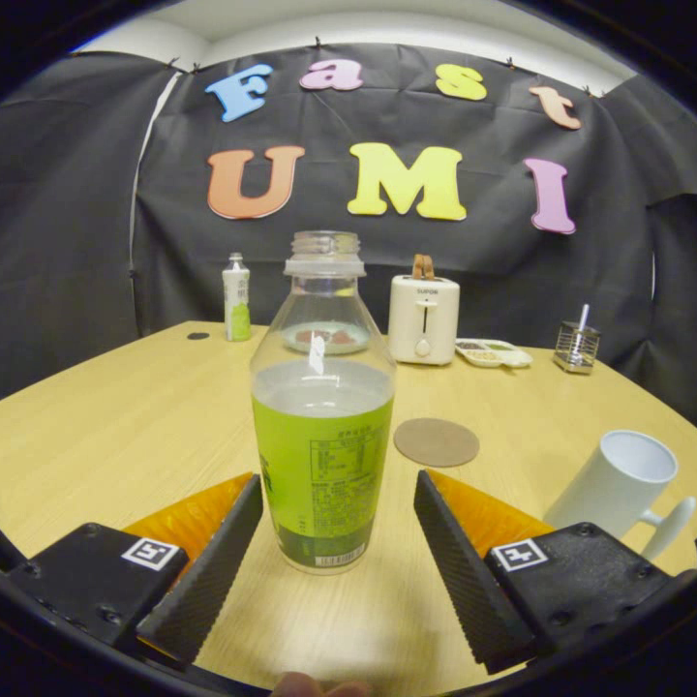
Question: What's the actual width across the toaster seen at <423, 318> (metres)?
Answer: 0.115 m.

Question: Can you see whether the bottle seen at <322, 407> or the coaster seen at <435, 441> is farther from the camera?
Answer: The coaster.

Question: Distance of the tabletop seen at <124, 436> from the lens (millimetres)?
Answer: 260 mm.

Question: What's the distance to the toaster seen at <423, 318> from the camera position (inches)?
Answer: 19.1 in.

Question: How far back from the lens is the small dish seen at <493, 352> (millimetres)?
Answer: 560 mm.

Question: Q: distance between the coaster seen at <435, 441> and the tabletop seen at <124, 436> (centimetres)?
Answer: 32.6 cm.

